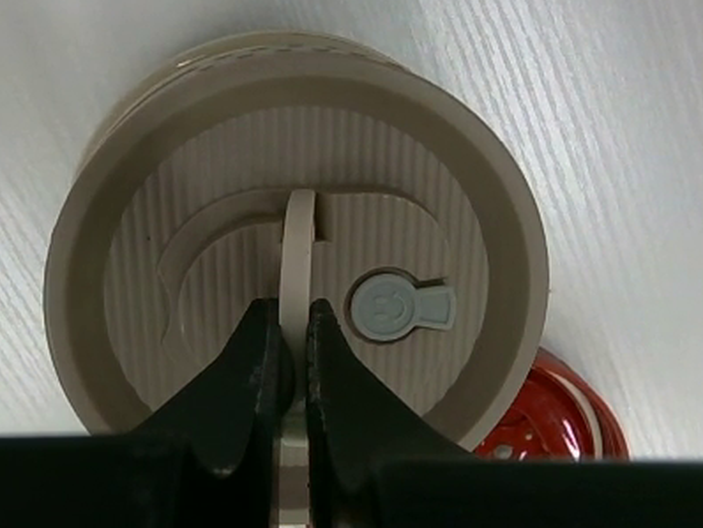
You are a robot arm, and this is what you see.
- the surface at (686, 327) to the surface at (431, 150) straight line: 154 millimetres
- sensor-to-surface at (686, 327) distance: 260 millimetres
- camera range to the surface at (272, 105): 147 millimetres
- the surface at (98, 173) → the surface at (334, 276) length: 56 millimetres
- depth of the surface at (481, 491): 34 millimetres
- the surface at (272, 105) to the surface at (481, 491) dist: 124 millimetres
